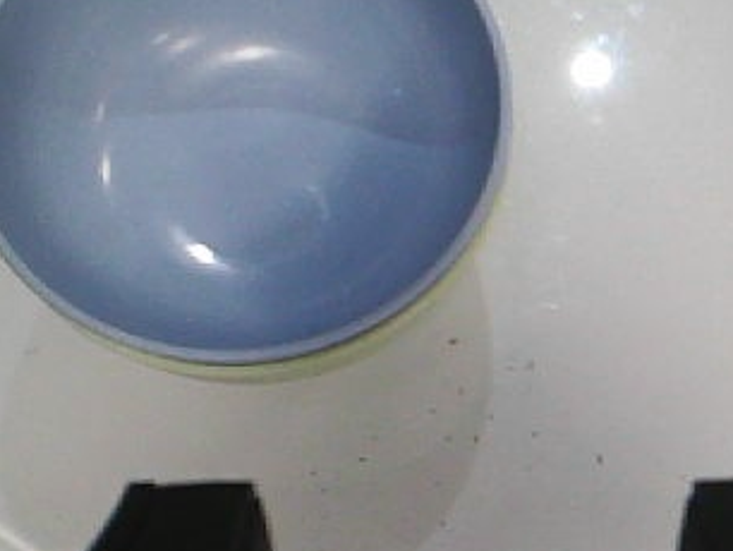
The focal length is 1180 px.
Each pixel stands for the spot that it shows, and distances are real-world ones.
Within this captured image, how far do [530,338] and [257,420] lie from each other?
0.267ft

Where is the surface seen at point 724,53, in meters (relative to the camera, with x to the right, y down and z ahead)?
(0.114, -0.071, 0.369)

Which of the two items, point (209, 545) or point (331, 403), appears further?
point (331, 403)

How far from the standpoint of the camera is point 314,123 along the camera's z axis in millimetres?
353

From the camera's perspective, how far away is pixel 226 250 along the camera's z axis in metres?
0.345

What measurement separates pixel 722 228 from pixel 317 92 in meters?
0.128

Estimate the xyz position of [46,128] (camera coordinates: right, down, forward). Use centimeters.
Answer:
(-8.5, -3.9, 32.2)

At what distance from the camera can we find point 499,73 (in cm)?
29.6

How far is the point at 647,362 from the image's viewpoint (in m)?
0.333

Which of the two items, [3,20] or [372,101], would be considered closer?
[3,20]

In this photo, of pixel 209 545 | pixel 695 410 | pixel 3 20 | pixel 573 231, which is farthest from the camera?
pixel 573 231

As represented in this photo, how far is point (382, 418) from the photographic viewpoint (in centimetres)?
33.4

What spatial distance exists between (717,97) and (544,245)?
0.075m

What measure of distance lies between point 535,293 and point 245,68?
0.359 feet

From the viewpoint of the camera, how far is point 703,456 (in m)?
0.321

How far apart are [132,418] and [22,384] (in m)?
0.034

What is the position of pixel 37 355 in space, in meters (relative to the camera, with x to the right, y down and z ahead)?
(-0.095, 0.023, 0.351)

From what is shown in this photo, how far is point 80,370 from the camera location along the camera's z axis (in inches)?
13.71

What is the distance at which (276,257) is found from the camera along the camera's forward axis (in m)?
0.342

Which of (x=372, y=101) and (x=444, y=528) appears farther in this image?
(x=372, y=101)

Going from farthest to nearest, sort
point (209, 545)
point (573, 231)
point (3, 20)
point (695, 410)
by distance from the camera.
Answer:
point (573, 231) > point (695, 410) > point (3, 20) > point (209, 545)

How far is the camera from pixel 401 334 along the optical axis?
0.343m

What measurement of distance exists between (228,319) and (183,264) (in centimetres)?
2.5
